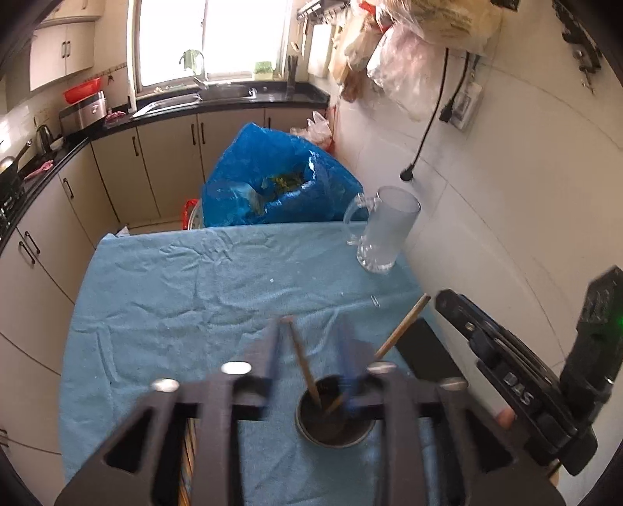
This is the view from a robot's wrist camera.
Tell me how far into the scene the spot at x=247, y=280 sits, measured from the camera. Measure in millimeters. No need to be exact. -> 411 mm
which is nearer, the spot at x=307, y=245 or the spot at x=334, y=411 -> the spot at x=334, y=411
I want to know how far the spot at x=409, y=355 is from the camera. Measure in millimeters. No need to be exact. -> 343 mm
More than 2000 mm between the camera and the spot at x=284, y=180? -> no
